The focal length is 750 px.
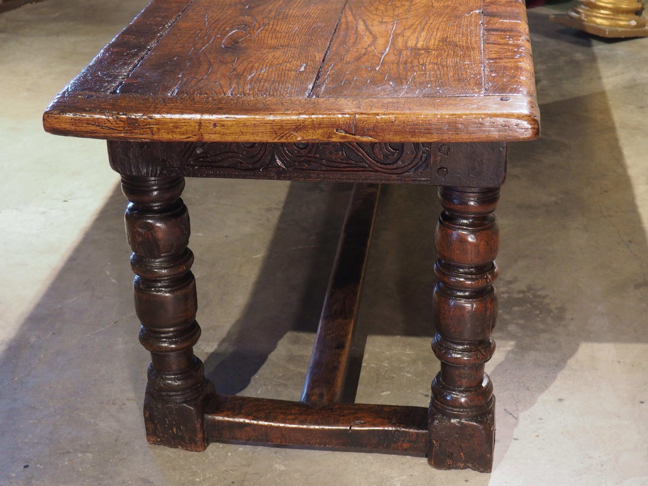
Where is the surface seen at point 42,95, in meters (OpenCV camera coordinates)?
(-1.48, -0.77, 3.94)

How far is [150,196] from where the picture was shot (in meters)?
1.46

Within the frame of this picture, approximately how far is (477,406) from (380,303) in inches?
27.9

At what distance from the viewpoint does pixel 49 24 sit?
5211 millimetres

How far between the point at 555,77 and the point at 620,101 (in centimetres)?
44

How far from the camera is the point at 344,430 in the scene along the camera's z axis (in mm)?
1639

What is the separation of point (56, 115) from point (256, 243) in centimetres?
133

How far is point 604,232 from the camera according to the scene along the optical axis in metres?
2.57

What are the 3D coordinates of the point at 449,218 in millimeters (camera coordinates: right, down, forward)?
(237, -47, 1419)

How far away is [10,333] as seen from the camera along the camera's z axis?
2.15m

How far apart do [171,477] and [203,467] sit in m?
0.07

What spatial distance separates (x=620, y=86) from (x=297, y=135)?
3097 mm

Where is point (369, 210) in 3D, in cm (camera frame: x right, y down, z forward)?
(15, -11, 249)

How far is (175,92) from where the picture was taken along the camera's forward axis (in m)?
1.34

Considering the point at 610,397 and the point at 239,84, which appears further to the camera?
the point at 610,397

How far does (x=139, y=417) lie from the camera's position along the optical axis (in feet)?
5.99

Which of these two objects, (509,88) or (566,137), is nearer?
(509,88)

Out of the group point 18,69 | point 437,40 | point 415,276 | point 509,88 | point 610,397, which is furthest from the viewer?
point 18,69

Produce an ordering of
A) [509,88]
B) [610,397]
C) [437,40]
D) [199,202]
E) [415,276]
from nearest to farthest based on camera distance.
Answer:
[509,88] → [437,40] → [610,397] → [415,276] → [199,202]

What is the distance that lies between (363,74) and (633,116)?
8.27 feet

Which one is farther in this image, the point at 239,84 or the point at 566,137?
the point at 566,137

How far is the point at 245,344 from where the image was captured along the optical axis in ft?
6.84

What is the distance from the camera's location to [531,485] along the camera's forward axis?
5.22 ft
